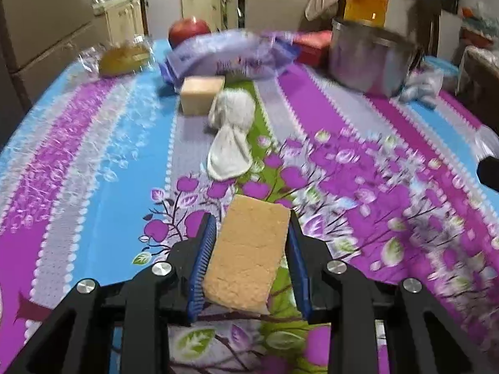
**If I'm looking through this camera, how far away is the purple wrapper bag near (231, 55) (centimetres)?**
approx. 31.1 cm

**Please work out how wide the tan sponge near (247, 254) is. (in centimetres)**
approx. 2.6 cm

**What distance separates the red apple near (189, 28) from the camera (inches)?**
approx. 15.5 in

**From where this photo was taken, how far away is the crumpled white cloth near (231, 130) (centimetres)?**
approx. 23.5 cm

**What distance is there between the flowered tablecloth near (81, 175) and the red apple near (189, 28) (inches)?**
approx. 12.2 in

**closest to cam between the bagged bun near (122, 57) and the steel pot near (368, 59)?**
the steel pot

